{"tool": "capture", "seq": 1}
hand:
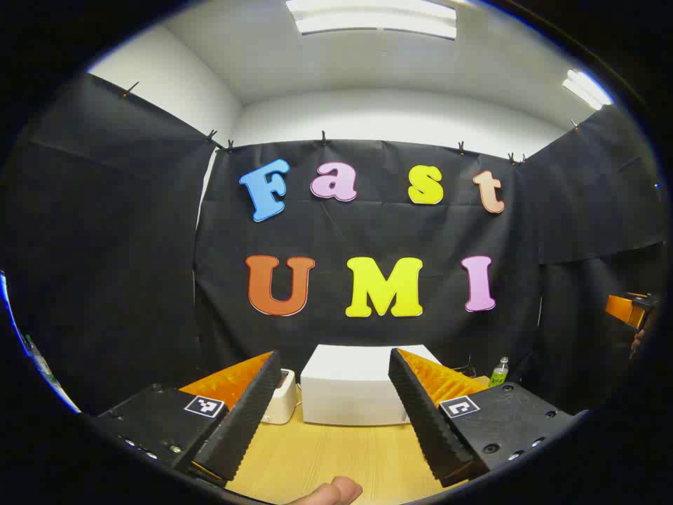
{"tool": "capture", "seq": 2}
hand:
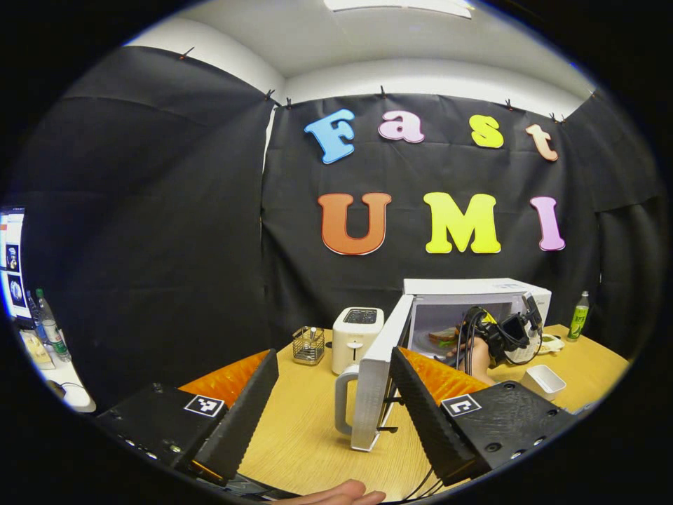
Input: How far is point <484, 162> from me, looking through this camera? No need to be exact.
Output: From the viewpoint of this photo, point <484, 162> is 31 inches away.
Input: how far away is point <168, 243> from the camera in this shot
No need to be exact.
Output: The camera is separated from point <168, 243> by 23 inches.
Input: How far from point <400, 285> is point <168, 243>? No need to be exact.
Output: A string stretched from point <168, 243> to point <400, 285> would measure 34 inches.
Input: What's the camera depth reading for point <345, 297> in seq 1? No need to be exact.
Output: Seen from the camera, point <345, 297> in seq 1 lies at a depth of 37 inches.
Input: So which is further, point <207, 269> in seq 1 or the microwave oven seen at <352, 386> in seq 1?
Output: Of point <207, 269> in seq 1 and the microwave oven seen at <352, 386> in seq 1, the camera is farther from point <207, 269> in seq 1.
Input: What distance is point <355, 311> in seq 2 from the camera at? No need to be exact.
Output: The distance between the lens and point <355, 311> in seq 2 is 23 inches.
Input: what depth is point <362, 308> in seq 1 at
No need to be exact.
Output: In camera coordinates, point <362, 308> in seq 1 has a depth of 36 inches.
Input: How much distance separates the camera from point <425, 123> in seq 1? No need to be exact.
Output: The picture puts point <425, 123> in seq 1 at a depth of 43 inches.
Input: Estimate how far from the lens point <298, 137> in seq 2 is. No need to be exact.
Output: The estimated depth of point <298, 137> in seq 2 from the camera is 39 inches.
